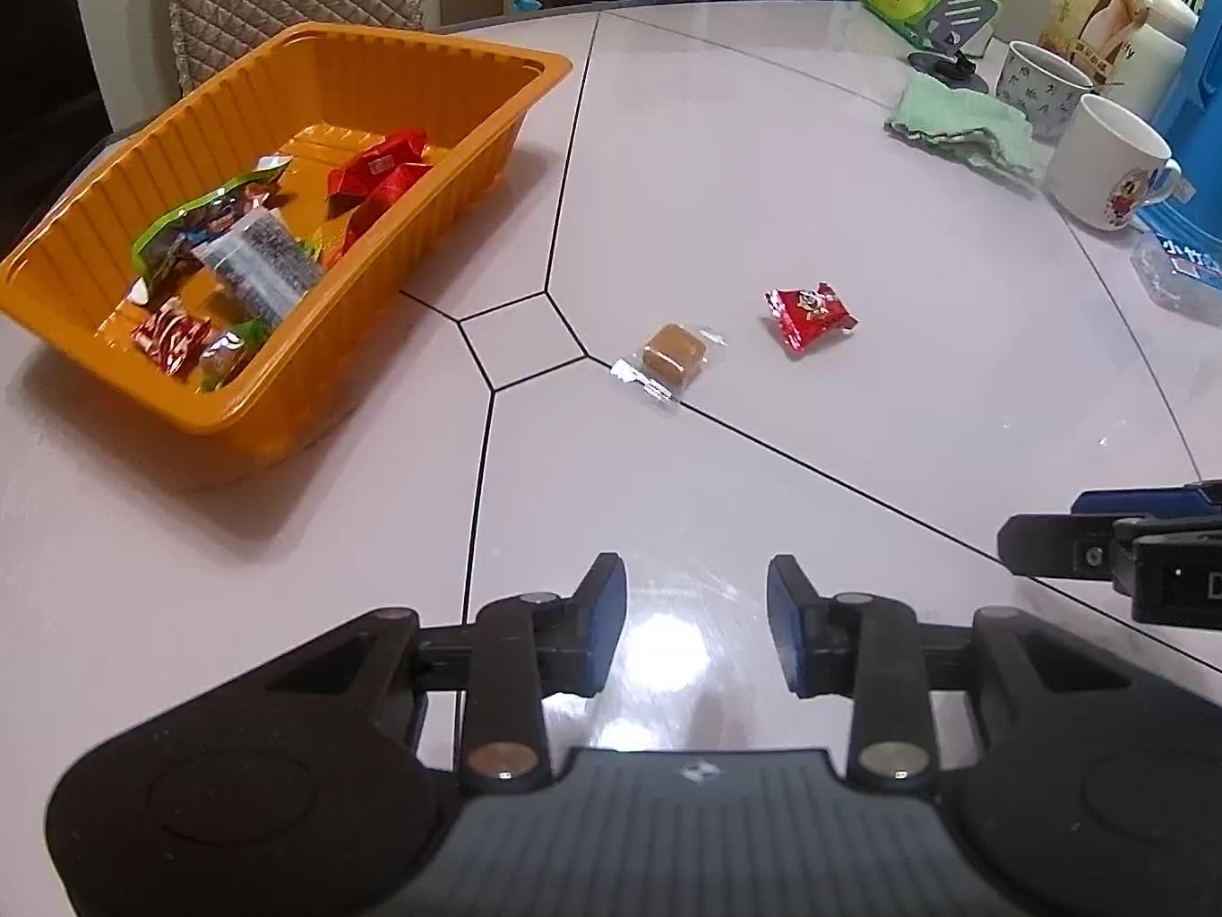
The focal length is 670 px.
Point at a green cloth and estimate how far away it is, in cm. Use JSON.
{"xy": [973, 127], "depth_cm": 44.3}
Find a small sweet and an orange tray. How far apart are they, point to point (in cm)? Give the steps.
Small sweet: at (804, 314), depth ≈ 30.8 cm
Orange tray: at (315, 95), depth ≈ 35.6 cm
Difference in the image plane ≈ 34.5 cm
Depth difference = 35.6 − 30.8 = 4.8 cm
Straight-line distance = √(difference in the image plane² + depth difference²) = √(34.5² + 4.8²) = 34.8 cm
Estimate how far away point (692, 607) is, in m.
0.23
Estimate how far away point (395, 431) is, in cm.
25.2
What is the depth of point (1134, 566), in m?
0.13
